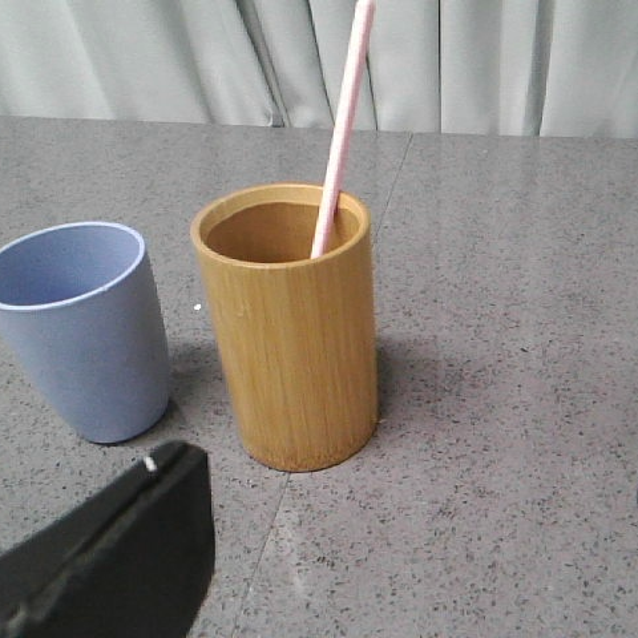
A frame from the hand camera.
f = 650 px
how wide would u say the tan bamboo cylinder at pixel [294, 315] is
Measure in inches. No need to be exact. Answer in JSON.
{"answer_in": 3}

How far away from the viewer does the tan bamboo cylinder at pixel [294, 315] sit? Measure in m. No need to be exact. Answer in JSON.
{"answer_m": 0.29}

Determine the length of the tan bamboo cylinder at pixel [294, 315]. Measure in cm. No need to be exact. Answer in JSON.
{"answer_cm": 15}

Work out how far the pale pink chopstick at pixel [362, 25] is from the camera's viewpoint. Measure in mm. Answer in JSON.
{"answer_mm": 293}

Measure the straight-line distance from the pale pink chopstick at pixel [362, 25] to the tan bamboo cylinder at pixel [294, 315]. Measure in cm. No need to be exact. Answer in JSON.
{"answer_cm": 13}

